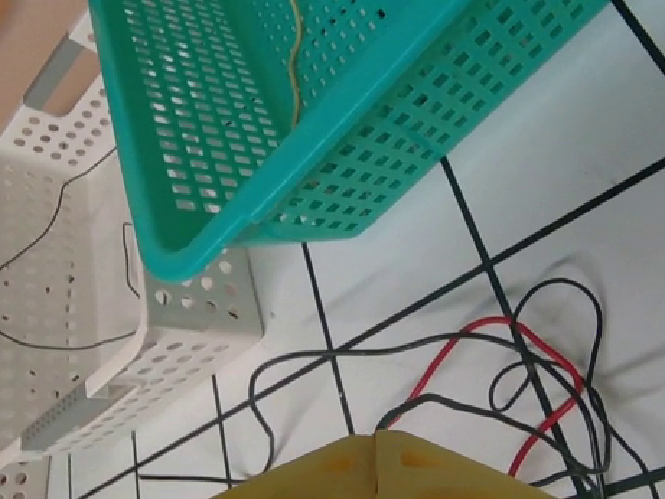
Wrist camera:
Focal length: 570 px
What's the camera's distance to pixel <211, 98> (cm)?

34.0

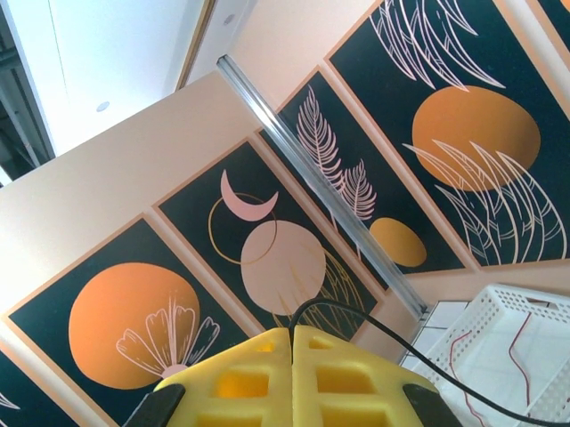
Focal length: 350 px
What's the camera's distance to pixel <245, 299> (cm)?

87.1

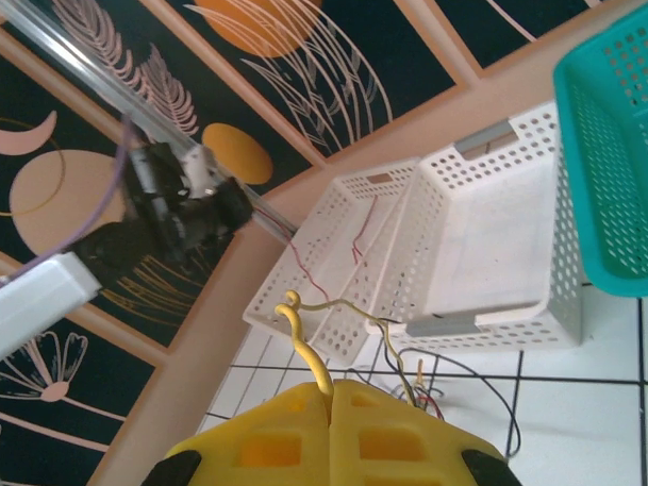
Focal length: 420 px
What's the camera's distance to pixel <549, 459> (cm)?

34.0

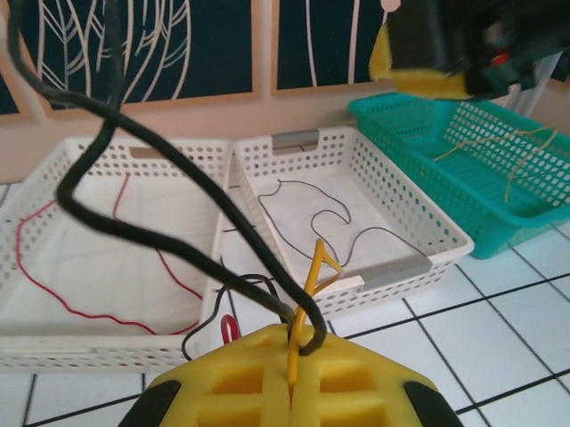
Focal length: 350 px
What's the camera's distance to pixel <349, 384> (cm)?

7.3

